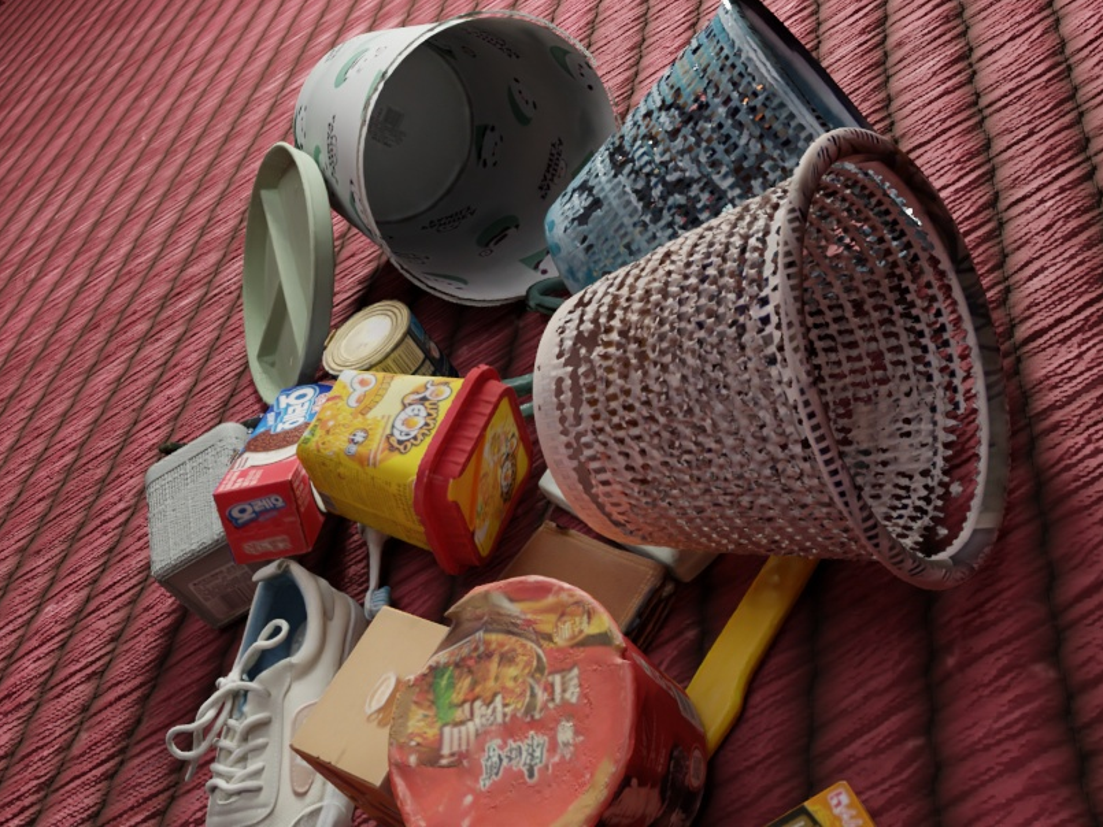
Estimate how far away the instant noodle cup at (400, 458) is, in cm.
83.7
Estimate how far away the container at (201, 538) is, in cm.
93.6
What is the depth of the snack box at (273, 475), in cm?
91.2
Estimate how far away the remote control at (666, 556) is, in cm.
79.2
